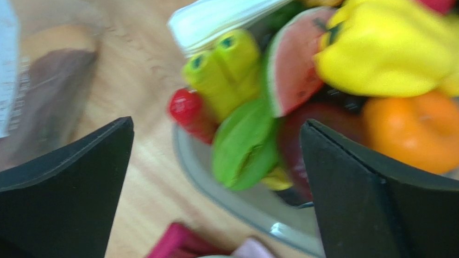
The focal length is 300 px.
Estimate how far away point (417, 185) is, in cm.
6.5
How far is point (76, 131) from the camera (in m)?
0.406
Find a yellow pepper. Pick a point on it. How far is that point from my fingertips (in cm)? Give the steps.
Where the fingertips would meet: at (214, 124), depth: about 14.9 cm
Yellow pepper: at (387, 57), depth: about 20.9 cm
Forward = object depth - fingertip depth = 20.9 - 14.9 = 6.0 cm
Right of the fingertips: about 12.2 cm
Down from the fingertips: about -4.0 cm
Straight-line distance = sqrt(forward^2 + right^2 + down^2) = sqrt(6.0^2 + 12.2^2 + (-4.0)^2) = 14.2 cm
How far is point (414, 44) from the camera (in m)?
0.202
